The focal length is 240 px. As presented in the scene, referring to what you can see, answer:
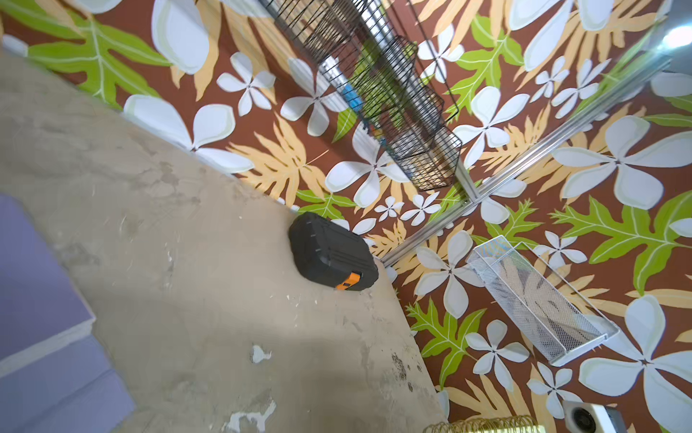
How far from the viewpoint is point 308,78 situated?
45.1cm

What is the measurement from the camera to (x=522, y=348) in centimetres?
60.9

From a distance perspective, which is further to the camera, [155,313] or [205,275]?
[205,275]

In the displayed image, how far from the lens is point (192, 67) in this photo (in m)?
0.39

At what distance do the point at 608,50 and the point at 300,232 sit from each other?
2.669 ft

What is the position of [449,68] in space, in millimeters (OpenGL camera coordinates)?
(215, 285, -497)

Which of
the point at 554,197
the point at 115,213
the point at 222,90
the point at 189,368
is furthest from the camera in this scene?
the point at 554,197

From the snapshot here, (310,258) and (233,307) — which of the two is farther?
(310,258)

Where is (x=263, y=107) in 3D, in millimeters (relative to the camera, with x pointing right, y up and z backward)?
(-157, 196, -465)

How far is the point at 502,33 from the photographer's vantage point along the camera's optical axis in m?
0.47

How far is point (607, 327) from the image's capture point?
52.1 cm

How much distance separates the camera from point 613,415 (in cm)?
26.7

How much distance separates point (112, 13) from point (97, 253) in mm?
301

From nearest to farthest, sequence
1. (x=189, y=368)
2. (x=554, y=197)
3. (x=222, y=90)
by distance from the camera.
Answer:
(x=189, y=368) → (x=222, y=90) → (x=554, y=197)

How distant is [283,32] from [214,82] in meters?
0.14

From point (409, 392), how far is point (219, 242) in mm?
498

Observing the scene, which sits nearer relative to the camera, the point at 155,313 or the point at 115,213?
the point at 155,313

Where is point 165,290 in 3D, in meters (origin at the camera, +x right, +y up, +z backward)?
(-0.211, -0.082, -0.283)

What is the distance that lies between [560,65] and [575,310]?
53.6 cm

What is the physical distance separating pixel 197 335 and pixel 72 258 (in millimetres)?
140

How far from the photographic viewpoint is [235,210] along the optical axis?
1.475 ft

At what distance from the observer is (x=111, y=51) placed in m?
0.34

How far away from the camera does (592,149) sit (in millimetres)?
657
